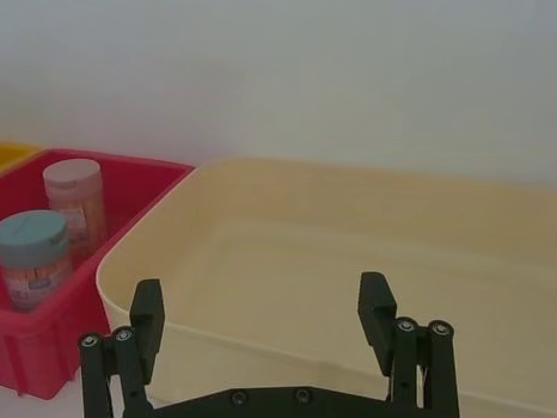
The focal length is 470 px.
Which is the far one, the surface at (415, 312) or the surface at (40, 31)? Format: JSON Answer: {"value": "surface at (40, 31)"}
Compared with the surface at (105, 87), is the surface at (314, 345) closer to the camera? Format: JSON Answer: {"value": true}
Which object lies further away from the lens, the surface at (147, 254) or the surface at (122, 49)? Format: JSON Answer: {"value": "surface at (122, 49)"}
